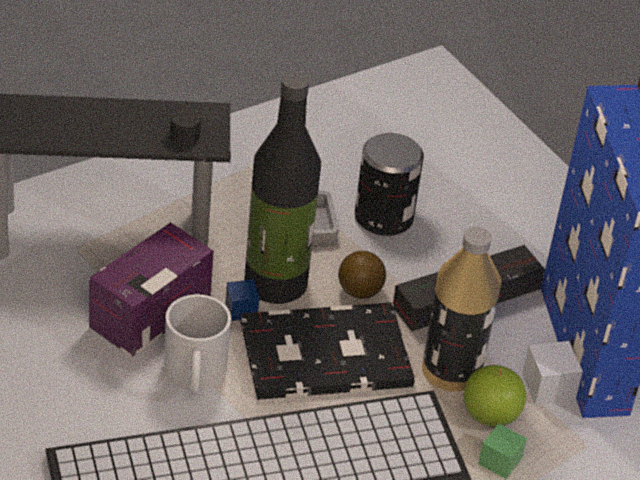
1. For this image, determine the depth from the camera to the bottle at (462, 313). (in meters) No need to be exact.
About 2.0 m.
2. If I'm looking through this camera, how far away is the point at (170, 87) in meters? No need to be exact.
About 3.8 m.
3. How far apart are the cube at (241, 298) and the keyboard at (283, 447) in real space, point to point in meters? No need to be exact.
About 0.2 m.
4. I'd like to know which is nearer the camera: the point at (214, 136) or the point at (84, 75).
The point at (214, 136).
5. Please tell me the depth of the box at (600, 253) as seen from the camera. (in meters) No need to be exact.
About 2.0 m.
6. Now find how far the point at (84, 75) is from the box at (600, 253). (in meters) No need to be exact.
About 2.0 m.
